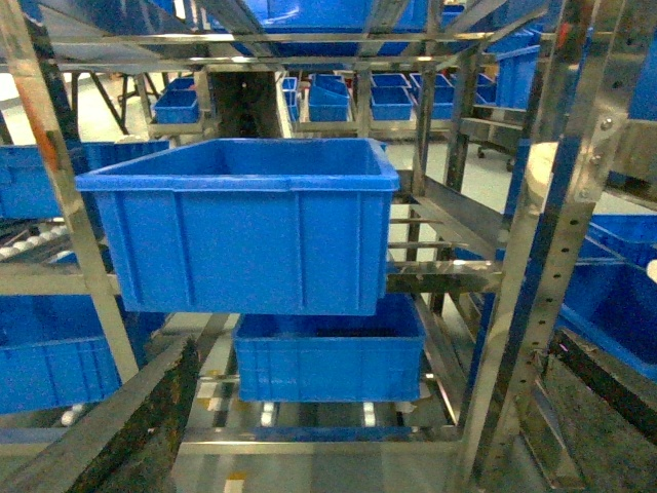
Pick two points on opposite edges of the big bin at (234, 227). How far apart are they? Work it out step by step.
Actual size ≈ 32.4 cm
Edges: (103, 227), (388, 227)
Apparent size = 388 − 103 = 285 px
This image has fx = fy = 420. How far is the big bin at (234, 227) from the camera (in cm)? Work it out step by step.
Distance from the camera = focal length × actual size ÷ apparent size = 420 × 32.4 ÷ 285 = 47.7 cm
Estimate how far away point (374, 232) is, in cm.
46.1
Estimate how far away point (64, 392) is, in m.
0.91
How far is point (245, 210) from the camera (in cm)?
44.9
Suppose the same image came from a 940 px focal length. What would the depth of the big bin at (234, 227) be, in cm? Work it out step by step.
Distance from the camera = focal length × actual size ÷ apparent size = 940 × 32.4 ÷ 285 = 106.9 cm
